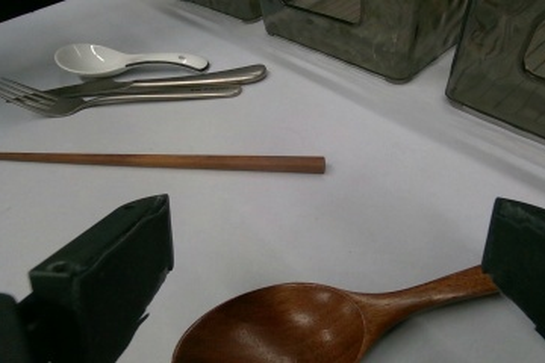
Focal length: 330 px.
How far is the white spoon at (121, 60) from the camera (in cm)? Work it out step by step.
Physical size ≈ 13.0 cm
Endpoints: (56, 60), (206, 60)
Size in pixels = 206 - 56 = 150 px
Distance = focal length × physical size / size in pixels = 330 × 13.0 / 150 = 28.6 cm
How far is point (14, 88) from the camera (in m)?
0.29
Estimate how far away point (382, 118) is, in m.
0.19
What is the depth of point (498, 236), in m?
0.08
